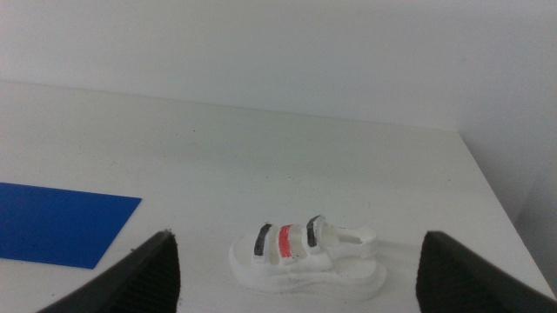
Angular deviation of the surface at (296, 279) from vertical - 4°
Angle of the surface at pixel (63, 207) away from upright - 90°
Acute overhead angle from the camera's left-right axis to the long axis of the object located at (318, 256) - 1°
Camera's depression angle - 28°
